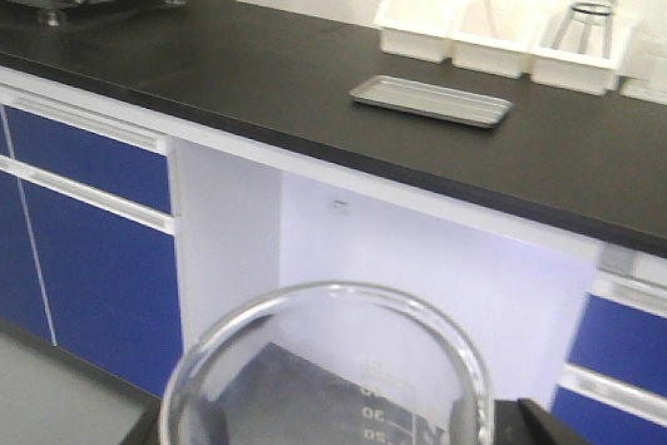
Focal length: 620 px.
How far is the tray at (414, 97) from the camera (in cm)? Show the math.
Physical size ≈ 25.1 cm
Opposite edges: (357, 86), (505, 115)
Size in the image = √((505 − 357)² + (115 − 86)²) = 151 px
Depth = focal length × physical size ÷ size in the image = 620 × 25.1 ÷ 151 = 103.1 cm
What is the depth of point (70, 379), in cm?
153.4
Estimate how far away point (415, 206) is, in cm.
82.3
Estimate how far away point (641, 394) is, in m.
0.785
